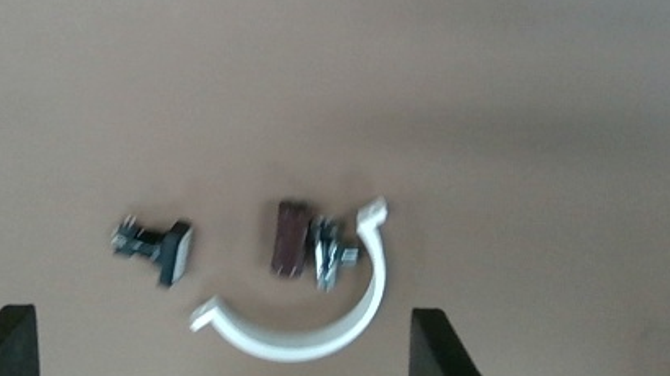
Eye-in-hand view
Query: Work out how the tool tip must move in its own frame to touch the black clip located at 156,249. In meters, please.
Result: left by 0.082 m, down by 0.095 m and forward by 0.369 m
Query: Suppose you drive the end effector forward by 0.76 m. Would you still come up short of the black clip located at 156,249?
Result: no
